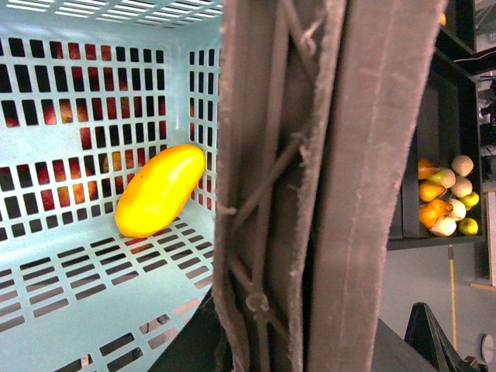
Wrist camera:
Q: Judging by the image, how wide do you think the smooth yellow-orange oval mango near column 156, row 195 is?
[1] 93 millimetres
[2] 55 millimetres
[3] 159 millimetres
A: [2]
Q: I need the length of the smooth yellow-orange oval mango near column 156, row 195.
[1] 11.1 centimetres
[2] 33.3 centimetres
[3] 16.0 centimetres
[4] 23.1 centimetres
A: [1]
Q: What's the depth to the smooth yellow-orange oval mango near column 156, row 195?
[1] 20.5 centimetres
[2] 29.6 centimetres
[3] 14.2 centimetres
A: [2]
